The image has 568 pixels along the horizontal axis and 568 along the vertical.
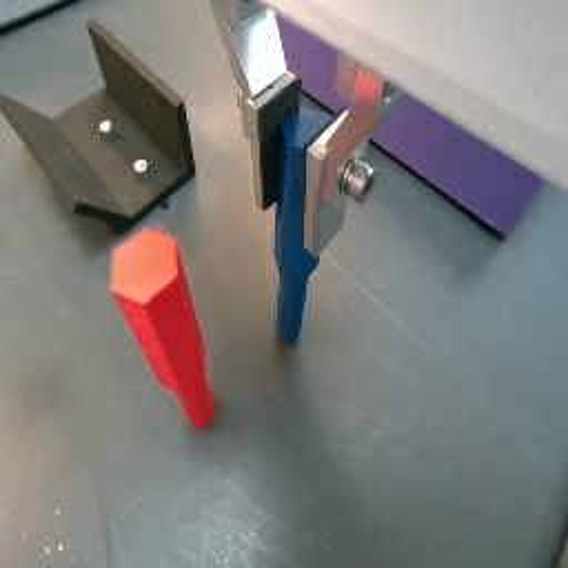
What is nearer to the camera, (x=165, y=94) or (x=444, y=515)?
(x=444, y=515)

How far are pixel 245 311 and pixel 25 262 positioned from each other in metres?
0.15

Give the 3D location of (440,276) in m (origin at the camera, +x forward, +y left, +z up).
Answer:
(0.229, -0.108, 0.004)

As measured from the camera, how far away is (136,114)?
0.28 meters

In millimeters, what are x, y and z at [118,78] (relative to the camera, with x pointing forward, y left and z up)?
(274, 127, 123)

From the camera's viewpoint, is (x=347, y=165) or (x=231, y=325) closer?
(x=347, y=165)

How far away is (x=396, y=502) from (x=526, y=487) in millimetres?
68

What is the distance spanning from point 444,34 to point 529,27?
0.01 metres

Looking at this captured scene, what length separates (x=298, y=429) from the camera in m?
0.18

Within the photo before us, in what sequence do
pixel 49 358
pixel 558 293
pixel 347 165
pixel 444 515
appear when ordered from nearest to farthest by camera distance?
pixel 347 165 < pixel 444 515 < pixel 49 358 < pixel 558 293

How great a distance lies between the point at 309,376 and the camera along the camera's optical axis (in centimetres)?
19.7

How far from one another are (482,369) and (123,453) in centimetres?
20.2

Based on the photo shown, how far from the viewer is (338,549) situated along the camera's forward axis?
161 millimetres

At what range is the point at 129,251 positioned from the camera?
10.9 cm

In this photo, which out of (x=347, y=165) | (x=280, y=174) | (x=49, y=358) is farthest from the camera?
(x=49, y=358)

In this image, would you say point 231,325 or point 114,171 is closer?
point 231,325

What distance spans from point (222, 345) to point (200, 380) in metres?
0.05

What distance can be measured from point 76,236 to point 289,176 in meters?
0.18

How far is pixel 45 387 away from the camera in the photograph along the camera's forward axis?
192 mm

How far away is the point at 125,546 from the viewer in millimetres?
160

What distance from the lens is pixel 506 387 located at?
19.5 centimetres

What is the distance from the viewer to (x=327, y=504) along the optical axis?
169 millimetres

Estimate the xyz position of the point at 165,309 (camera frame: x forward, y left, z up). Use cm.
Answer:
(10.9, 3.5, -0.6)
